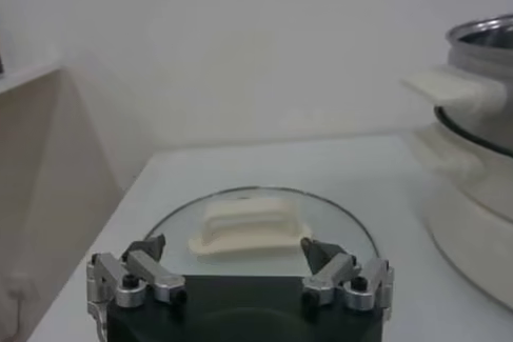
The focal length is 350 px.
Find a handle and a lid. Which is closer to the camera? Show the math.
Handle: pixel (453, 87), depth ≈ 26.6 cm
Lid: pixel (336, 227), depth ≈ 43.5 cm
Comparison: 26.6 < 43.5
Closer to the camera: handle
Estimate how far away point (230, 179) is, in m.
0.58
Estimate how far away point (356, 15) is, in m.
0.57
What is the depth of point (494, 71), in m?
0.25
